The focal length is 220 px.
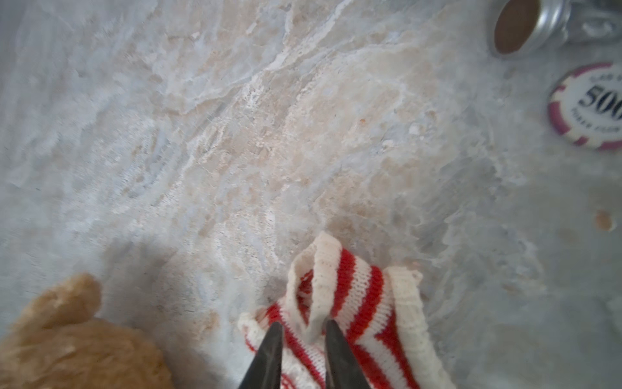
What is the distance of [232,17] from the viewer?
0.588 ft

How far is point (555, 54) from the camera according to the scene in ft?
0.378

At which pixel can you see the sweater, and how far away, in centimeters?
(356, 296), 10.4 centimeters

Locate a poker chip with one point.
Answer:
(595,104)

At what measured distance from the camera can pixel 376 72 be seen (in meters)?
0.140

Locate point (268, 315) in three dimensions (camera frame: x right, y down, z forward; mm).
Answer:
(-17, 55, 122)

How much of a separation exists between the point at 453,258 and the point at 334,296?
69 mm

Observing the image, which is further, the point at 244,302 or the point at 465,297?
the point at 244,302

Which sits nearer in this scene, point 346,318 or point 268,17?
point 346,318

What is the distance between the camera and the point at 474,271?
11.3cm

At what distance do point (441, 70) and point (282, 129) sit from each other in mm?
103

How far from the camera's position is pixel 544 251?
107 mm

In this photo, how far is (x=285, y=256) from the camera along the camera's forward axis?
0.142 metres

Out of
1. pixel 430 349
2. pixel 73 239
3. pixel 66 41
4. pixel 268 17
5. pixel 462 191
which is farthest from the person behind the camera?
pixel 66 41

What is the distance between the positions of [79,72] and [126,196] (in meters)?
0.152

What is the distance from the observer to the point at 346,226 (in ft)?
0.439

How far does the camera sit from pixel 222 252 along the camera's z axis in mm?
155

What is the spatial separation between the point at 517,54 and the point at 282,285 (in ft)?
0.569

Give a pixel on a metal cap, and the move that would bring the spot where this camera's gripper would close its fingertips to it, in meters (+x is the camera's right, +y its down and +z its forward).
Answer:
(518, 27), offset (0.108, -0.134, 0.013)

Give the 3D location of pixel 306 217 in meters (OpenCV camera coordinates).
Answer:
(0.004, 0.005, 0.141)
